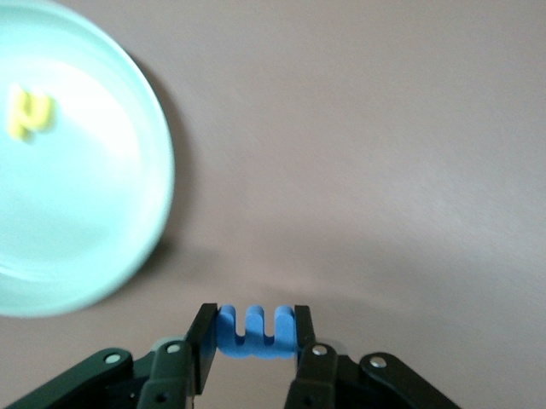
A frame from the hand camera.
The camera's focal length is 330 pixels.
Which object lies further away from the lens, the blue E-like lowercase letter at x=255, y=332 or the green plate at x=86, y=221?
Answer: the green plate
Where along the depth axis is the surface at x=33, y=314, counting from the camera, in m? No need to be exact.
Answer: 0.22m
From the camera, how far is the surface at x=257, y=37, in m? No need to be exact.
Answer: 0.23m
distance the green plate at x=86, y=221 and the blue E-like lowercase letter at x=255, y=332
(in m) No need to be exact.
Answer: 0.15m
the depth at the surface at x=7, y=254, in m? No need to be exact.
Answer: 0.23m
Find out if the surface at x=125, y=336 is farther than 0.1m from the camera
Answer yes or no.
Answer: yes
